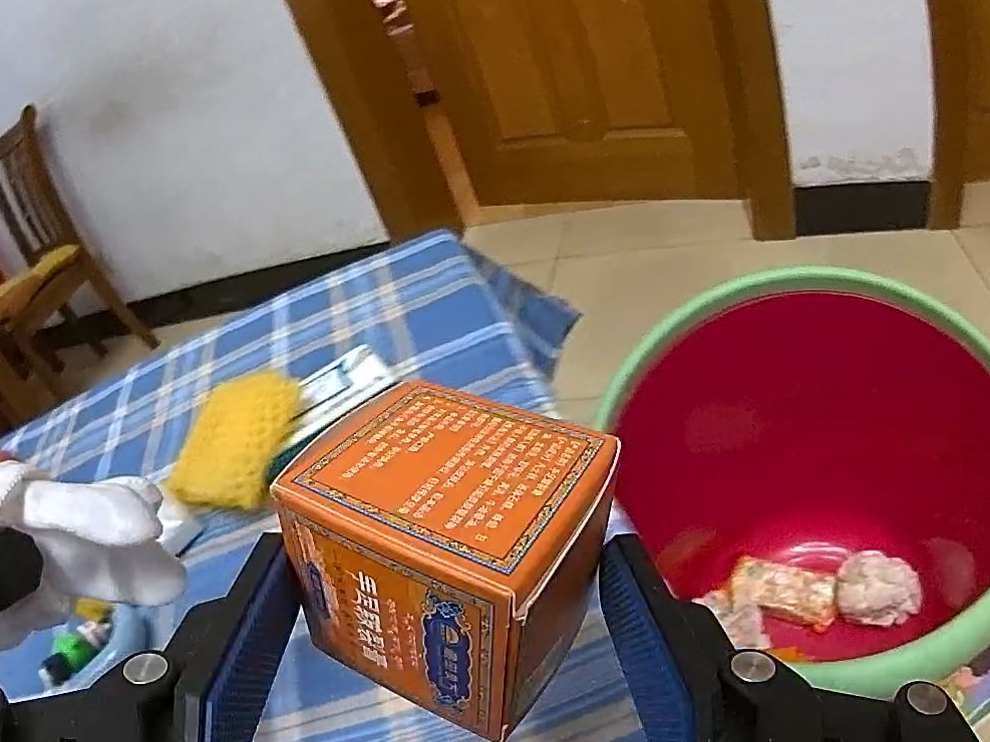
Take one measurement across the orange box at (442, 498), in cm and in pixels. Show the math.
Physical size ≈ 5.8 cm
Endpoints: (388, 687), (472, 396)
Size in the image = √((472 - 388)² + (687 - 396)²) = 303 px
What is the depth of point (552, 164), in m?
1.600
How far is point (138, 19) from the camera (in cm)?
122.1
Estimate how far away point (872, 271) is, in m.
1.066
